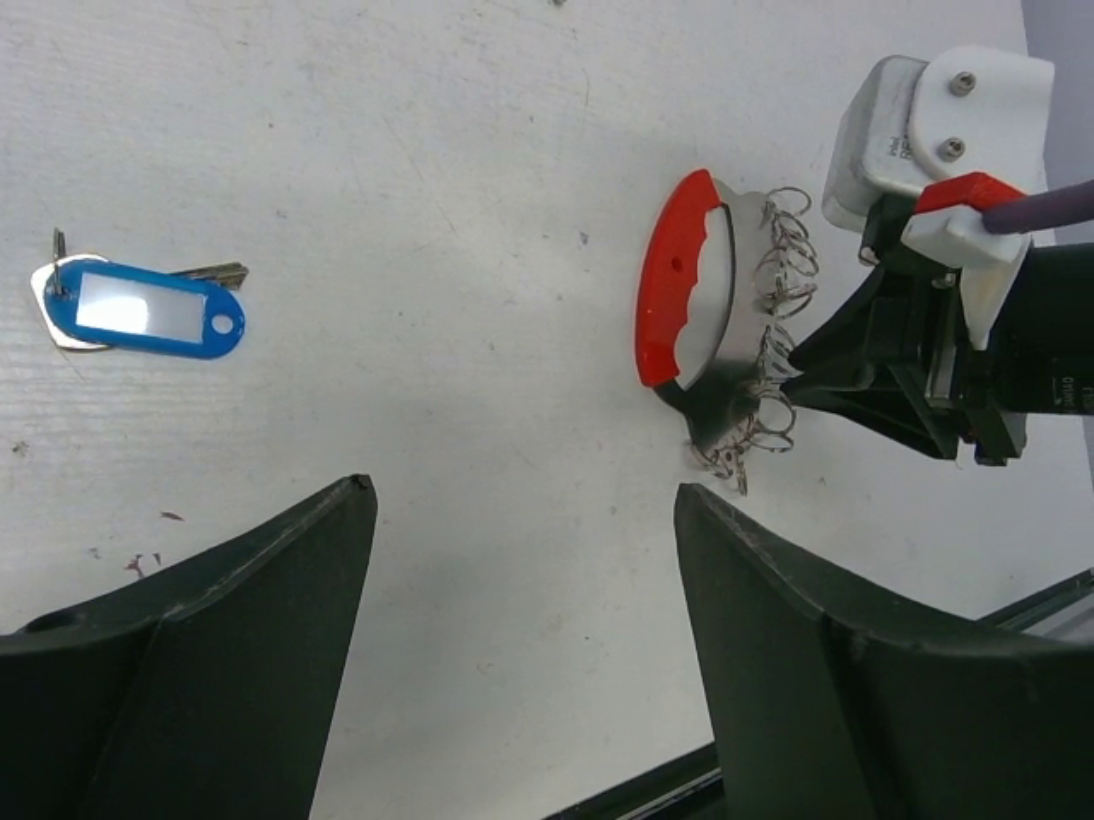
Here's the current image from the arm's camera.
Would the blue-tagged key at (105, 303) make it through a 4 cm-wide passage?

Yes.

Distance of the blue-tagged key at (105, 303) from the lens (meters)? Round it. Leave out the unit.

0.18

